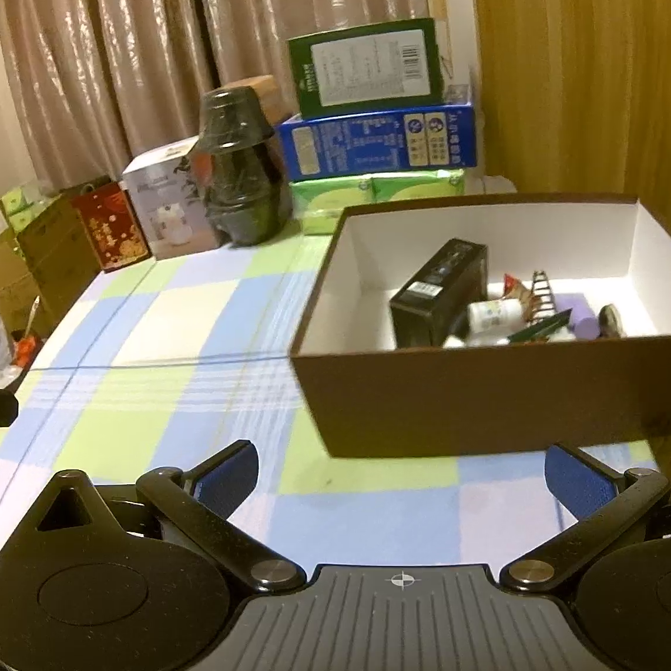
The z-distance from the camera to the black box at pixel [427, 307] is 37.6 cm.
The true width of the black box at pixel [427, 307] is 5.9 cm.
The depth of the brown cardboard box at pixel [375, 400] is 31.2 cm.
